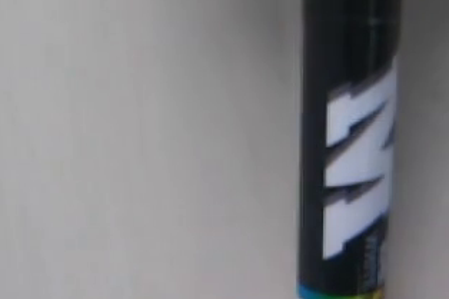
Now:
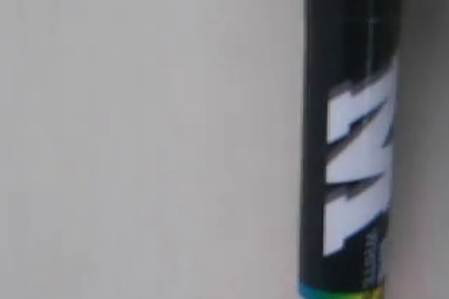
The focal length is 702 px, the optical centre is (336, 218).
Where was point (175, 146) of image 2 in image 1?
[12, 167]
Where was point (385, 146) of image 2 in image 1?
moved
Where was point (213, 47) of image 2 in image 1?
[32, 66]
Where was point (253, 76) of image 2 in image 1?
[76, 88]
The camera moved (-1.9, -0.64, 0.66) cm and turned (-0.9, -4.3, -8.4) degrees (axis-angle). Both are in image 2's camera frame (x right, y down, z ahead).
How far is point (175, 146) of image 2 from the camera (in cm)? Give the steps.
Same point in image 1: (12, 167)
Lens distortion: small
With the camera's turn undone = (12, 167) rotated by (0.9, 4.3, 8.4) degrees = (84, 116)
Disparity in x = 84 - 175 = -91 px
Pixels from centre = 84 - 336 = -252 px
Depth = (focal length * move right - pixels from centre * move ahead) / disparity = (702 * (-1.9) - (-252) * 0.66) / (-91) = (-1333.8 - (-166.32)) / (-91) = -1167.48 / (-91) = 12.8 cm
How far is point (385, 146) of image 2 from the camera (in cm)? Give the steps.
Same point in image 1: it moved, so can't triangulate
Depth by eye ~ 9.4 cm
